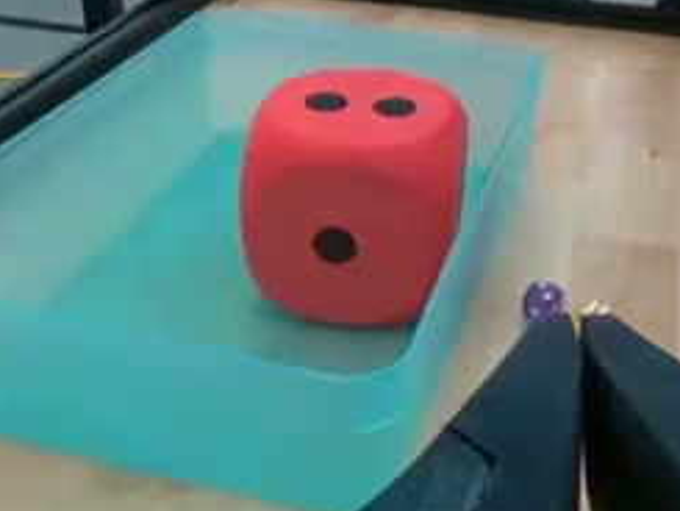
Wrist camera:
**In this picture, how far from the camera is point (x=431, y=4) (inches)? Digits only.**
26.3

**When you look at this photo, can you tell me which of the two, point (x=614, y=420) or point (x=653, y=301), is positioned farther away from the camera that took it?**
point (x=653, y=301)

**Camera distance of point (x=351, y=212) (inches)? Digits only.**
12.6

